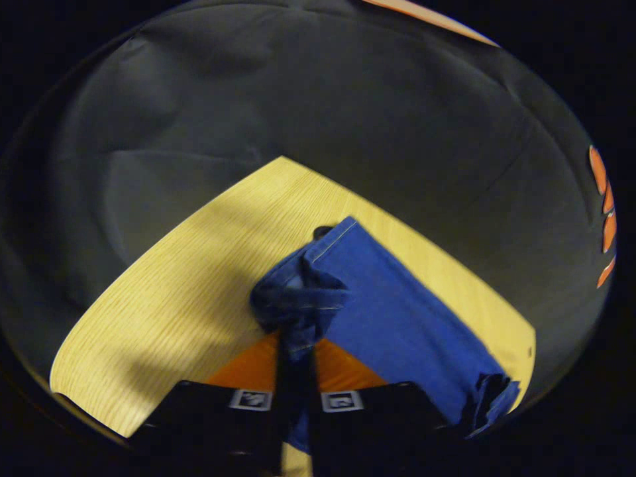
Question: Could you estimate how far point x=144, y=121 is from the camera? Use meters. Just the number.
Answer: 0.27

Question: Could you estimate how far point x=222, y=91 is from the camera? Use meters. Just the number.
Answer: 0.28

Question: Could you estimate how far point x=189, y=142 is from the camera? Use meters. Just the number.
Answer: 0.36

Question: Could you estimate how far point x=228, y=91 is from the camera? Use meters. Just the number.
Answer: 0.29

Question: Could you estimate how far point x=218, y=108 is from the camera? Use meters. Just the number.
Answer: 0.31

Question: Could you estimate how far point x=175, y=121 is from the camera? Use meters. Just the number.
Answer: 0.30

